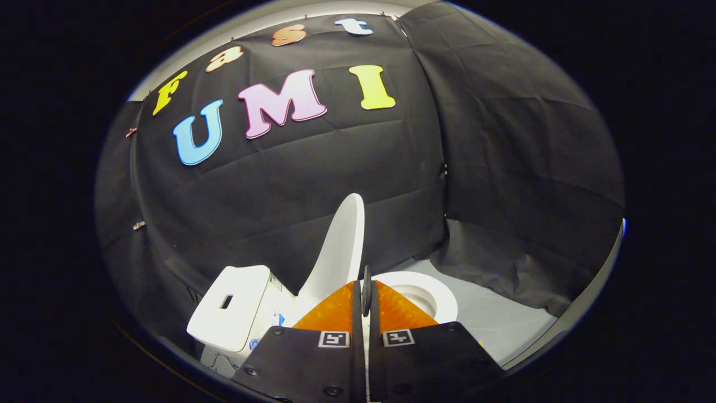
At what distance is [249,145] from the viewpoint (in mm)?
607

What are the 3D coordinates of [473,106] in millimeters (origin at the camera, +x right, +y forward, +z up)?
(500, 587, 533)

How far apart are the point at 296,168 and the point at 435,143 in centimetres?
67.2

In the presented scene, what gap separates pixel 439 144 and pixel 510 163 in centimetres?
38.3

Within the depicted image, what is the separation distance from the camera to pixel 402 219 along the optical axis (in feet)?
2.89

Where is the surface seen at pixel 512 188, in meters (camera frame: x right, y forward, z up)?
(0.664, 0.608, 0.105)

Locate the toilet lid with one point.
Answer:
(341, 252)

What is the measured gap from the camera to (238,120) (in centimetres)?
55.6

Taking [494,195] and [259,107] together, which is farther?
[494,195]

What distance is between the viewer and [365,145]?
0.73m

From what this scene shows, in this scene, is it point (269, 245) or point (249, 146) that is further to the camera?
point (269, 245)

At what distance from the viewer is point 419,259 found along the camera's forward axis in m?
1.10

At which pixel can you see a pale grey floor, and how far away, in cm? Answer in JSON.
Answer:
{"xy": [492, 319], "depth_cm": 52.1}

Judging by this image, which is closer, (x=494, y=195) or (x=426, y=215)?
(x=494, y=195)

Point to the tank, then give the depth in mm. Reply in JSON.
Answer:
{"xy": [235, 305], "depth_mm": 290}

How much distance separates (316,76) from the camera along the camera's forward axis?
0.58 m

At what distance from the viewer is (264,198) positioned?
0.69 metres

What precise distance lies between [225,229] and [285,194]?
14.37 inches

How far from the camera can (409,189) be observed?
2.762 feet

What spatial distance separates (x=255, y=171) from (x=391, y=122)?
62.9 centimetres
